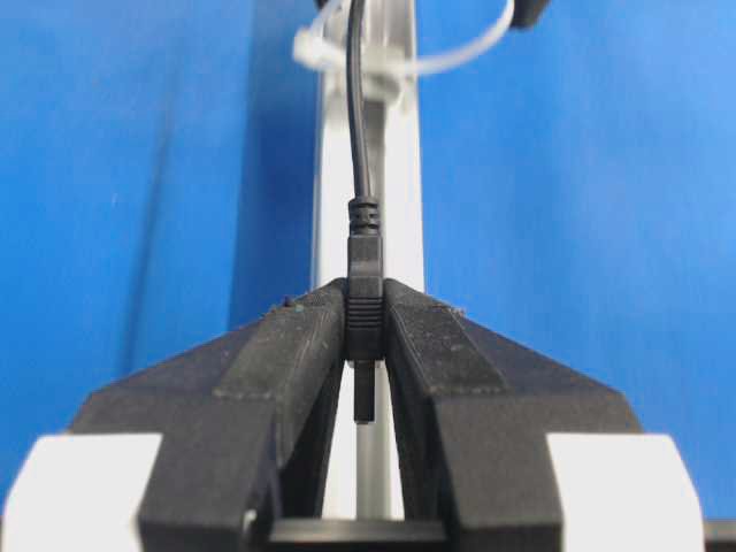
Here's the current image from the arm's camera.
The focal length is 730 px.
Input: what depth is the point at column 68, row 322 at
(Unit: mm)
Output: It's roughly 205 mm from the lens.
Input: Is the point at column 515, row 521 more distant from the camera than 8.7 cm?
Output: no
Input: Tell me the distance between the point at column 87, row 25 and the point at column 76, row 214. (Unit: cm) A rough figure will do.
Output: They're about 8 cm apart.
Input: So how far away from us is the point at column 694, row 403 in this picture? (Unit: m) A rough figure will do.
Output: Somewhere near 0.23 m.
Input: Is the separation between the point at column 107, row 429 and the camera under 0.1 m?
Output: yes
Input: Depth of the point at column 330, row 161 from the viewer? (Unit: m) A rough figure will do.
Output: 0.21 m from the camera.
